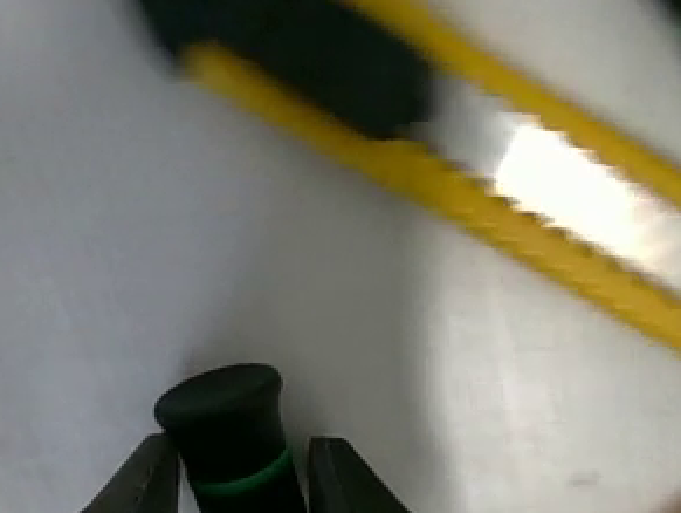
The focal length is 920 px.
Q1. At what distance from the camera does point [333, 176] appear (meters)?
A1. It's roughly 0.138 meters from the lens.

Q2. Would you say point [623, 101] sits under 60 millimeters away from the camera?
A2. no

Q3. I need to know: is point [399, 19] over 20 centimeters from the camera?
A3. no

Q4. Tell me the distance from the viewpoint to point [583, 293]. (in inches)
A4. Maybe 5.5 inches.

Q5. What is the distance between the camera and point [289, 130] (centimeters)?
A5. I'd say 13.1 centimeters.

